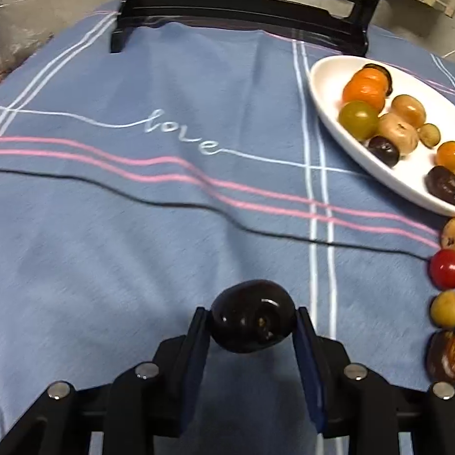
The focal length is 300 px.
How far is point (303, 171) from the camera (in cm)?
24.1
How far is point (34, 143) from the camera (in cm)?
20.0
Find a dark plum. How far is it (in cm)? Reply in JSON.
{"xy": [252, 321], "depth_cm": 10.7}
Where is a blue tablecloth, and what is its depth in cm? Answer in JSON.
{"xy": [103, 220], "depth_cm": 18.1}
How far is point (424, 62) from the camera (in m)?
0.430
